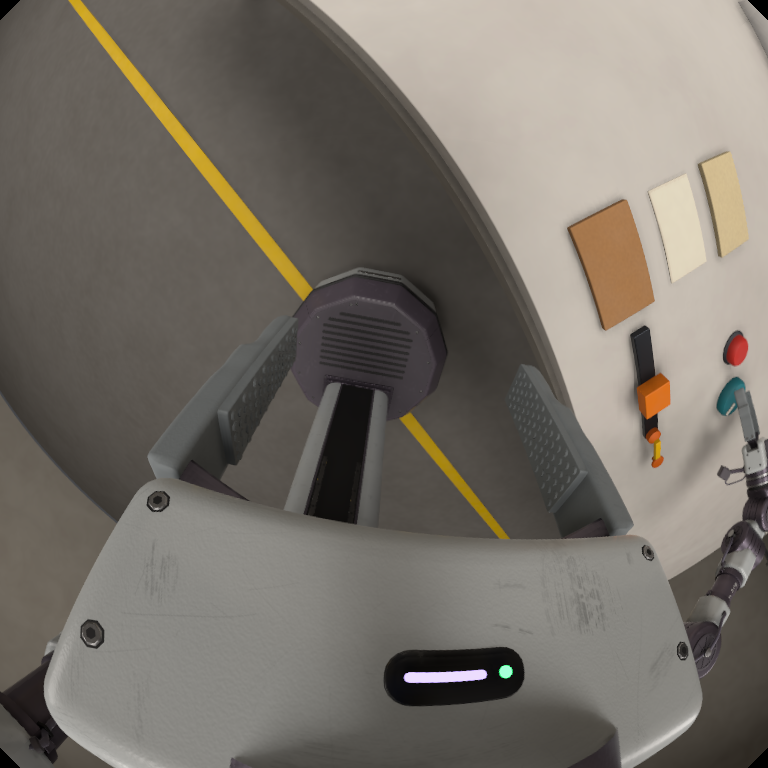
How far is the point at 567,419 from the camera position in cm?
10.7

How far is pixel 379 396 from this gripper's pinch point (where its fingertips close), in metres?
0.850

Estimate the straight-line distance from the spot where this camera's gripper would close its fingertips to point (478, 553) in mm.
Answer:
108

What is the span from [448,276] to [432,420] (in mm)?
645

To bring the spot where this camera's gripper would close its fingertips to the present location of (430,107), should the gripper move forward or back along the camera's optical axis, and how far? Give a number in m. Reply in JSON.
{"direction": "forward", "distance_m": 0.080}

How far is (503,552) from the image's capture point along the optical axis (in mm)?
45

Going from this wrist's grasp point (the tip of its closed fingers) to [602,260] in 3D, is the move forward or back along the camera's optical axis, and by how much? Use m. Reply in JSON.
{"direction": "forward", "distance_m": 0.137}

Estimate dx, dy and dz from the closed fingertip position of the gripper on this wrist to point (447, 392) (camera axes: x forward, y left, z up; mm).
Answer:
(1185, -257, -47)

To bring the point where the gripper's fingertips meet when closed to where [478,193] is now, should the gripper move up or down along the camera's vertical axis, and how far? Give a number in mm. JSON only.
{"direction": "up", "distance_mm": 181}

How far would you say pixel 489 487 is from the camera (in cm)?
165.3

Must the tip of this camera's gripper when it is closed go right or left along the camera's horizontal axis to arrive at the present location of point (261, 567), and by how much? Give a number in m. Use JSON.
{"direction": "left", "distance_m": 0.028}

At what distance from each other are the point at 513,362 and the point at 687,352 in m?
0.900

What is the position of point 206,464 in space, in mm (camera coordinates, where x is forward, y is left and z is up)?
(75, 48, -22)

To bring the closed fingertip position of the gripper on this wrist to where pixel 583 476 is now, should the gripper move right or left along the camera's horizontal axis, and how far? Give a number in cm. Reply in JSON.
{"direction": "right", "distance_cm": 5.2}

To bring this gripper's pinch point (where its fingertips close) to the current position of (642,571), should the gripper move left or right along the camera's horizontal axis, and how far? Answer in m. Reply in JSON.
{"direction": "right", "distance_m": 0.040}

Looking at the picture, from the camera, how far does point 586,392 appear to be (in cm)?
38.8

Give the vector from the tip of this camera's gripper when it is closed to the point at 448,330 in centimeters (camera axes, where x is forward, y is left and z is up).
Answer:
(103.5, -23.3, 19.2)

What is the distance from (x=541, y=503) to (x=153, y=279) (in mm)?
2427

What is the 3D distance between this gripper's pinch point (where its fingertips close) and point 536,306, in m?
0.260

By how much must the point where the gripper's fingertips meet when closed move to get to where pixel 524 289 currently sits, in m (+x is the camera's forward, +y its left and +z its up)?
(0.190, -0.152, 0.099)
